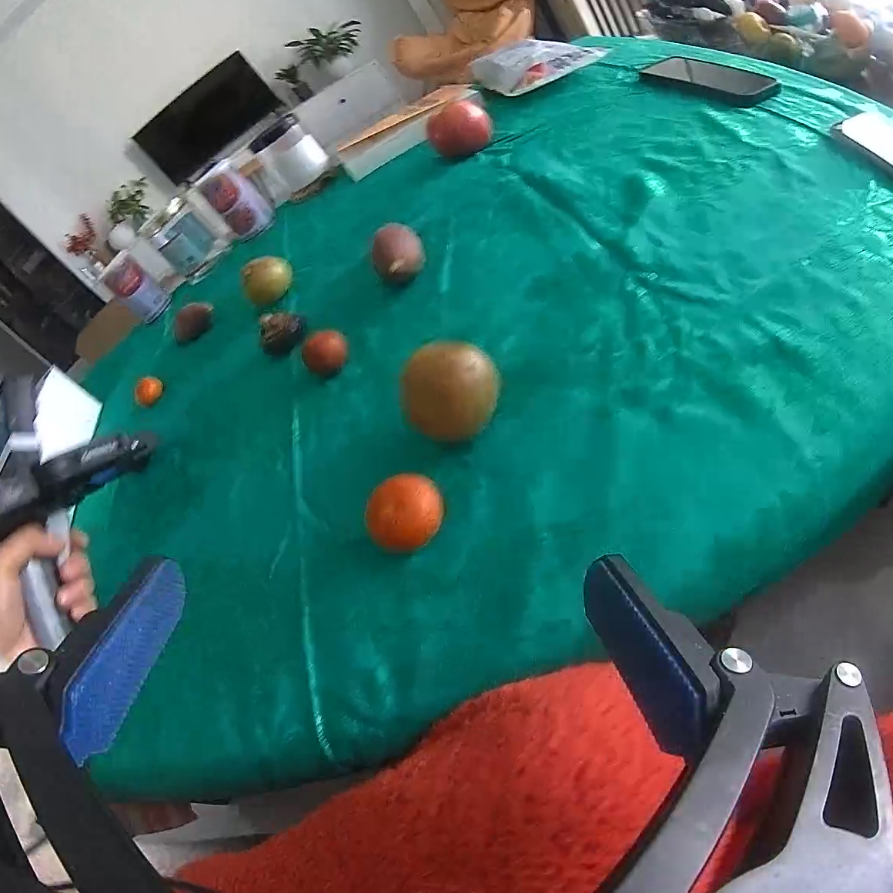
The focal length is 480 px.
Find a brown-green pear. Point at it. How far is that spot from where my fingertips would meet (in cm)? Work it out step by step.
Where the fingertips would meet: at (386, 553), depth ~ 12.9 cm
Brown-green pear: at (449, 391), depth ~ 21.5 cm
Forward = object depth - fingertip depth = 21.5 - 12.9 = 8.6 cm
Right of the fingertips ~ 3.0 cm
Down from the fingertips ~ -5.1 cm
Straight-line distance = sqrt(forward**2 + right**2 + down**2) = sqrt(8.6**2 + 3.0**2 + (-5.1)**2) = 10.4 cm
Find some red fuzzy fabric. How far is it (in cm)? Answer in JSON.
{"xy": [490, 778], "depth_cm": 10.6}
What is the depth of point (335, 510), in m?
0.258
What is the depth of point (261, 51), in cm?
215.3
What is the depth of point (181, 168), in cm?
254.7
